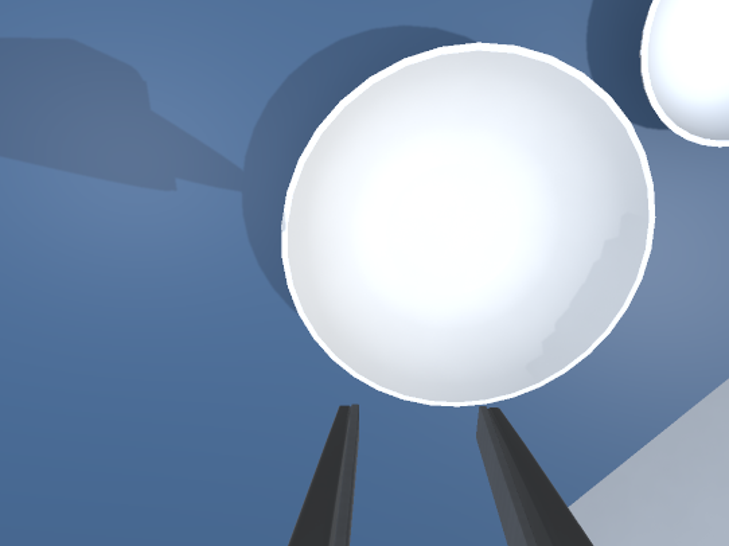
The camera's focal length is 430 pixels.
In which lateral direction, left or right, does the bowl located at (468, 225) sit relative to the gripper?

right

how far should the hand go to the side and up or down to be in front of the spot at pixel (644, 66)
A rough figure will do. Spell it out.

eleven centimetres to the right; ten centimetres up

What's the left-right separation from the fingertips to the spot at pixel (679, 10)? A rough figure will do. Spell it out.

fourteen centimetres to the right

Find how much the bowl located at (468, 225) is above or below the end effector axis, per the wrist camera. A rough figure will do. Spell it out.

two centimetres up

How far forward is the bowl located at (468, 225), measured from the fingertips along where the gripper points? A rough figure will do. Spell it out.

fifteen centimetres

